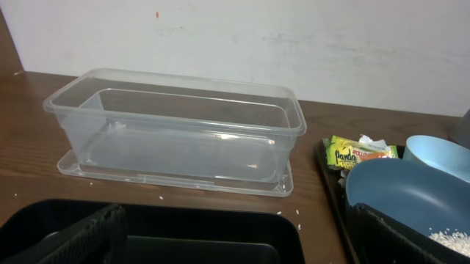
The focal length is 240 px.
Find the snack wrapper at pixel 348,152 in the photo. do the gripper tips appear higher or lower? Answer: Lower
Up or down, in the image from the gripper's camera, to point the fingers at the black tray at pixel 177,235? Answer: Down
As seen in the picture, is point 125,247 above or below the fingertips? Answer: Below
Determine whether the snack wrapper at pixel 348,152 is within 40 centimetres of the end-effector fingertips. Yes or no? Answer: Yes
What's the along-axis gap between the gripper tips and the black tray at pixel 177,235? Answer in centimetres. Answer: Roughly 11.0 centimetres
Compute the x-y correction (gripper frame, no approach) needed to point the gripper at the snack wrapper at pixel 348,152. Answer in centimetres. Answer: Right by 16.5 centimetres, then down by 10.8 centimetres
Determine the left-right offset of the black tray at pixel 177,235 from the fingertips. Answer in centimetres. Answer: Left by 6.3 centimetres
